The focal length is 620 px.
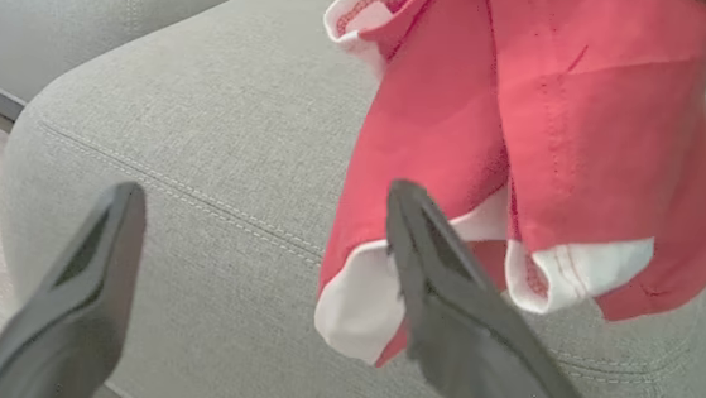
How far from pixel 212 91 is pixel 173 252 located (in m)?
0.141

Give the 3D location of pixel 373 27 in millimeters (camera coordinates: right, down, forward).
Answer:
(6, -58, 203)

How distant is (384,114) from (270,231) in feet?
0.707

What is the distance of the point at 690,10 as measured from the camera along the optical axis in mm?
183

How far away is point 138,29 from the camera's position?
76.5 cm

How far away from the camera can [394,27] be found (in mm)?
202

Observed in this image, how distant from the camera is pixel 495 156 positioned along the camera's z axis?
0.661 feet

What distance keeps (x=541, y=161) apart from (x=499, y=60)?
0.034 m

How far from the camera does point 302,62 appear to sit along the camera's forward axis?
53.8cm

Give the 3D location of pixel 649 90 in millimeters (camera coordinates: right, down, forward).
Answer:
(84, -31, 182)

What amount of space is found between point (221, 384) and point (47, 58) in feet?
1.992

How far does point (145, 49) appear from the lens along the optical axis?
557mm

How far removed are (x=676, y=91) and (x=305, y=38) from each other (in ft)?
1.439

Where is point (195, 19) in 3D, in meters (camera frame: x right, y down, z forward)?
(-0.169, -0.192, 0.629)

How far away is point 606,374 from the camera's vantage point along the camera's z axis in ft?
1.185

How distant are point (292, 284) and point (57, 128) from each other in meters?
0.252

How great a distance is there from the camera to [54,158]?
1.578 feet

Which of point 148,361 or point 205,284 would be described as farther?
point 148,361

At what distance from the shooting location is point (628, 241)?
0.620ft
